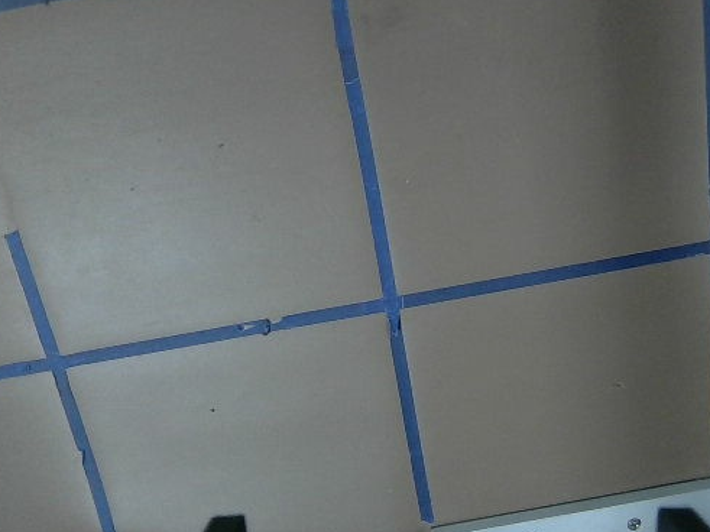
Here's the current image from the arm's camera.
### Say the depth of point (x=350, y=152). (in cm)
45.8

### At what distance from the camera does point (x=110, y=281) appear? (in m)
0.484

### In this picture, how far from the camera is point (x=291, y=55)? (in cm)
44.3

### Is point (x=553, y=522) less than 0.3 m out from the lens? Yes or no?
no

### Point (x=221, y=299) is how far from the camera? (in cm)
48.6

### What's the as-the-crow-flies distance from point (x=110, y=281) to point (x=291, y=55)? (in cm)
20.0

